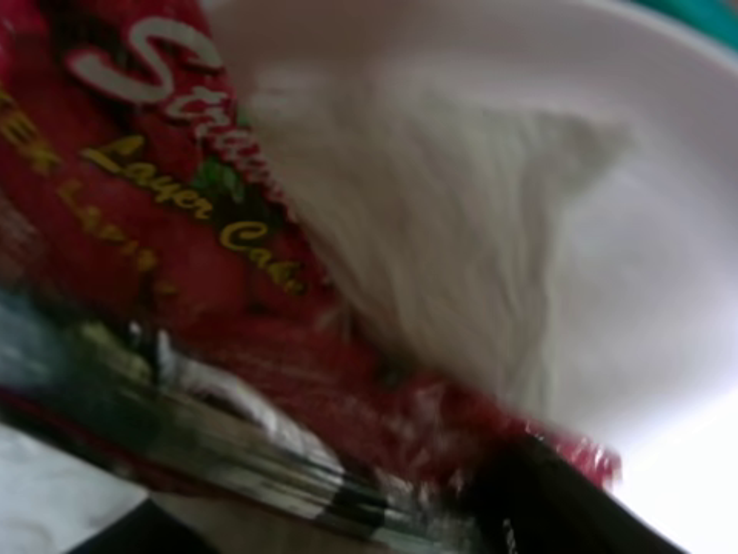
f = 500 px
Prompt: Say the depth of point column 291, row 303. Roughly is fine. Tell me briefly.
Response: Close to 9 cm.

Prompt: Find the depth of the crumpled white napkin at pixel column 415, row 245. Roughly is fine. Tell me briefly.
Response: Roughly 9 cm.

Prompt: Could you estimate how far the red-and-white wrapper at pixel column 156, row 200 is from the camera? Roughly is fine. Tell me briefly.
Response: About 9 cm from the camera.

